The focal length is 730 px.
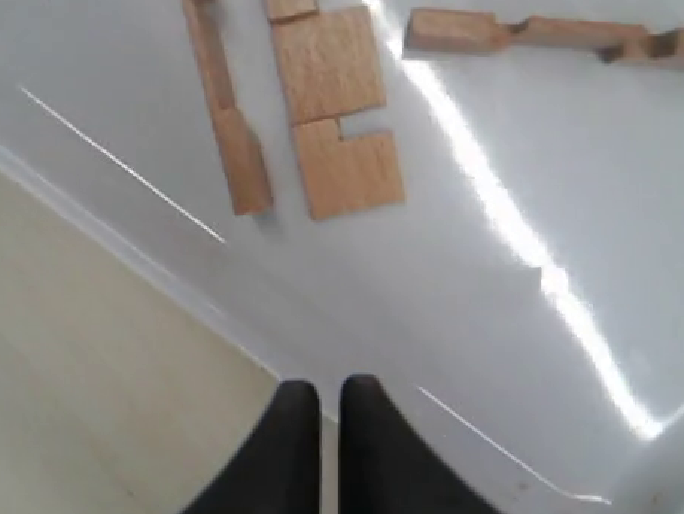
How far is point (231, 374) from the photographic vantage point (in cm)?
20.1

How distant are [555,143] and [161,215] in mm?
104

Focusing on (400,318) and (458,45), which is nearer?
(458,45)

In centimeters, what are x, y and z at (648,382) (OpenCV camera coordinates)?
(8.2, 3.3, 20.2)

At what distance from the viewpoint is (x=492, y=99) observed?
0.191 metres

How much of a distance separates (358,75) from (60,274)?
0.096 metres

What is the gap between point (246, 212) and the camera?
0.185 metres

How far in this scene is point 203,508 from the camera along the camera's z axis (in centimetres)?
7.7

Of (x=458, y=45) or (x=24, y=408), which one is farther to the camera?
(x=24, y=408)

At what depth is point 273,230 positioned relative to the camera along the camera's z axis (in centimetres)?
19.6

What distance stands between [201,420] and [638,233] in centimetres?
12.7

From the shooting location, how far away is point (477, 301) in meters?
0.198

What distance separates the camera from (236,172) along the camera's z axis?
0.184m

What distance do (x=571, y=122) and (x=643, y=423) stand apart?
8.3 centimetres

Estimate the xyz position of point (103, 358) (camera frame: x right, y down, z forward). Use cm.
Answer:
(-6.6, 2.8, 20.1)

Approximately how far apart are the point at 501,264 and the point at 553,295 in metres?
0.016

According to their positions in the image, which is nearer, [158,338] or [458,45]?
[458,45]

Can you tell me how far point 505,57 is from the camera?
0.190 m

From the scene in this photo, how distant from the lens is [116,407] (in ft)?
0.666

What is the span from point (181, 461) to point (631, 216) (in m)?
0.138

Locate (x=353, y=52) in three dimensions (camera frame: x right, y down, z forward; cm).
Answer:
(0.3, -5.2, 18.8)
